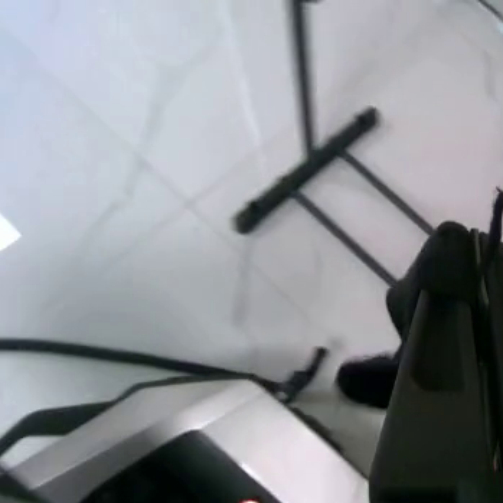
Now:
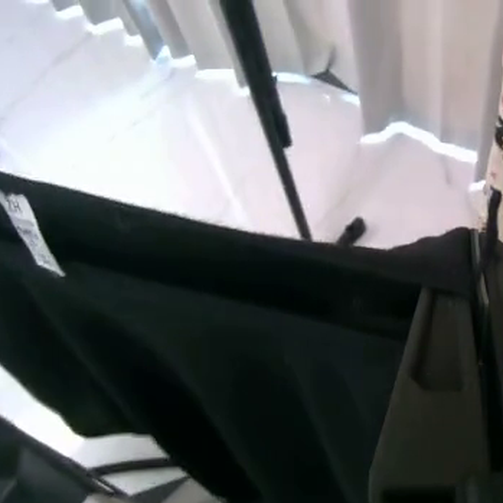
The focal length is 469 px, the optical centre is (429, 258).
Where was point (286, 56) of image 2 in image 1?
out of view
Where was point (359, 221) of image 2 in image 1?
[372, 112]
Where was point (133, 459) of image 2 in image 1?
[53, 341]
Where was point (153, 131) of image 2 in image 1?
out of view
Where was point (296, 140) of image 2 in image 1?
out of view
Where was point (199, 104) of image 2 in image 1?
out of view
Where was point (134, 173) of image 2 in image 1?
out of view
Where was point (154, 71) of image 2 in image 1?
out of view
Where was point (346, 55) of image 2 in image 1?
out of view
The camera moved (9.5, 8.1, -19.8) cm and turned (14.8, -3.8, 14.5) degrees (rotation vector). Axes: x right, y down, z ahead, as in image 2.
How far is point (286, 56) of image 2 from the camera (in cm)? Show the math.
Same point in image 1: out of view, so can't triangulate
Depth by eye ≈ 159.0 cm
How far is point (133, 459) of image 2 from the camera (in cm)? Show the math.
Same point in image 1: (53, 341)
Lens distortion: too large to triangulate
Depth by eye ≈ 95.4 cm
